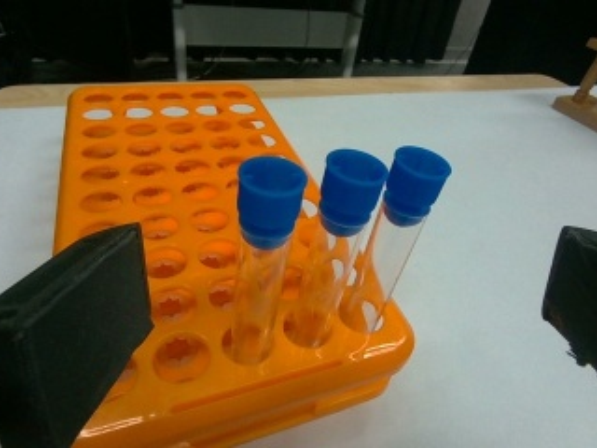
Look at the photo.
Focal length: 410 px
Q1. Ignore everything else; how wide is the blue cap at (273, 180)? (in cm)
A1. 1.4 centimeters

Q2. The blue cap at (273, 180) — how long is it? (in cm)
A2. 2.3 centimeters

